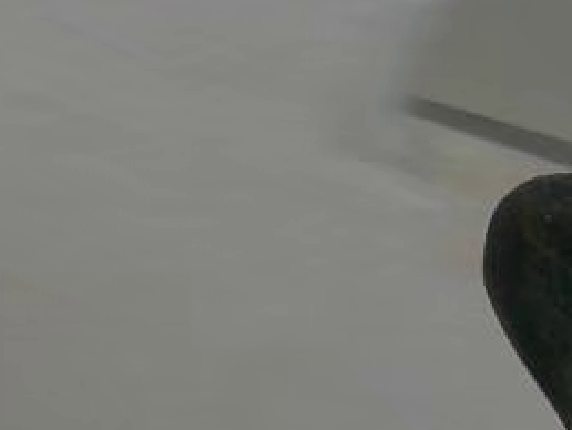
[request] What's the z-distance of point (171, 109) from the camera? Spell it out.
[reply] thirty-one centimetres
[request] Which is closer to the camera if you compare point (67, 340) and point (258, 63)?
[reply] point (258, 63)
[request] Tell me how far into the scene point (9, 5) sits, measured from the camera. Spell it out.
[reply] thirty centimetres
